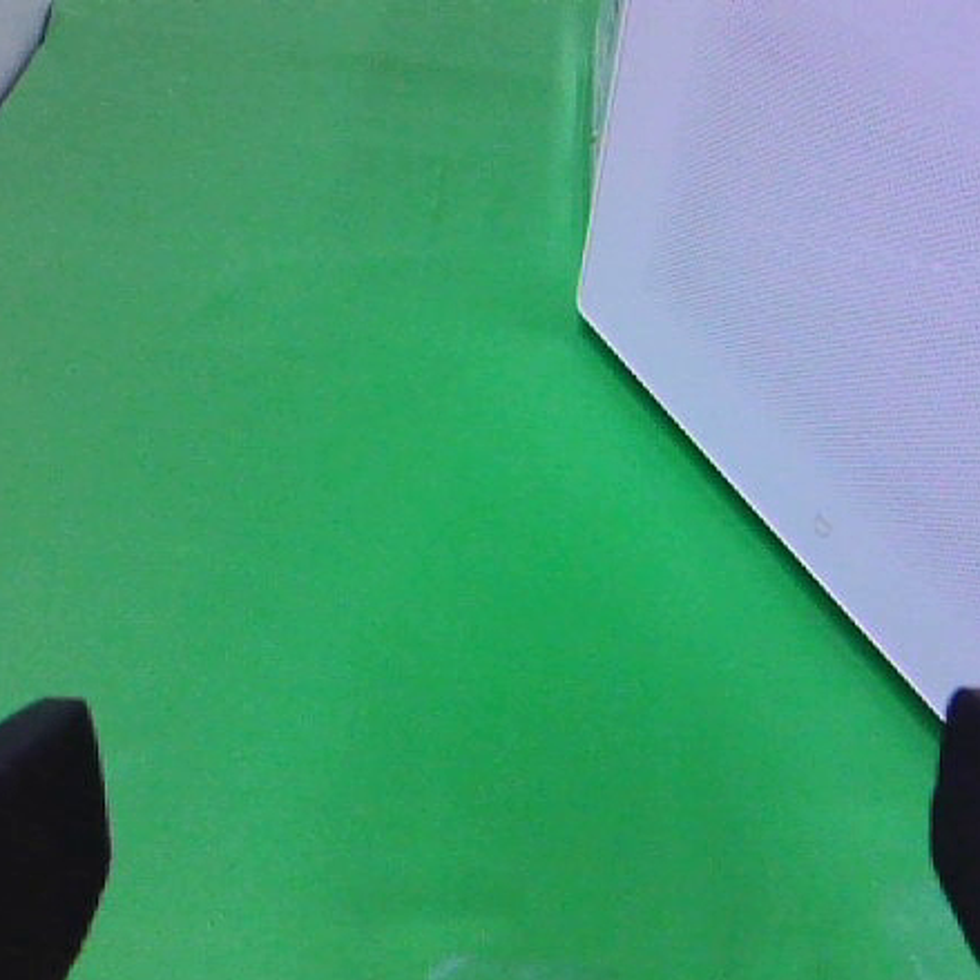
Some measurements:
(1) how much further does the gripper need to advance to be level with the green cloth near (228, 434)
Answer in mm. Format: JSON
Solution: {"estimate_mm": 362}
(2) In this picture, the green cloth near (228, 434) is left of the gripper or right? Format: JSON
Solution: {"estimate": "left"}
